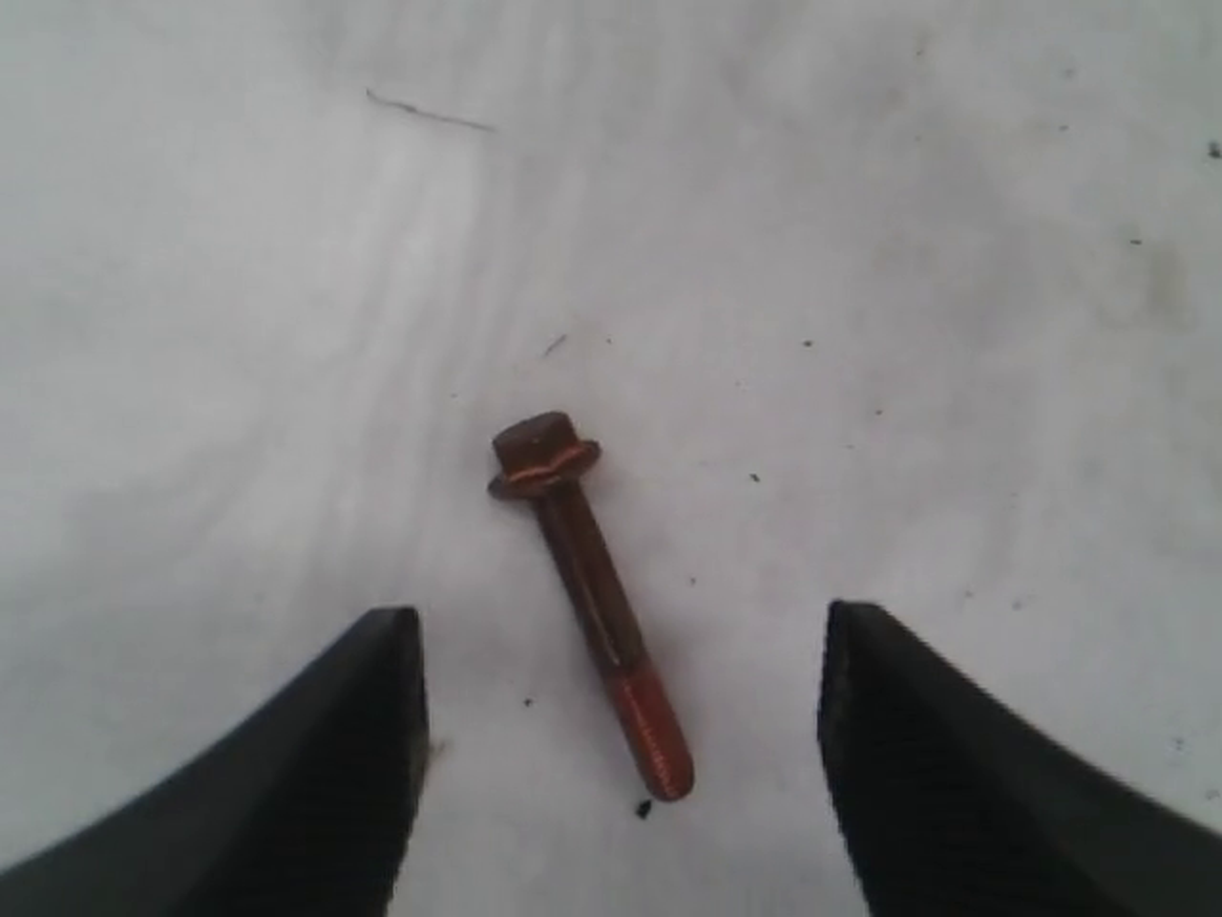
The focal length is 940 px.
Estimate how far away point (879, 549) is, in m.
0.184
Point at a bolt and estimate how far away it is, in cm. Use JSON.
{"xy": [541, 449], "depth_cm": 15.7}
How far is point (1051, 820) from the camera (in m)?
0.071
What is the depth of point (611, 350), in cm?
16.9
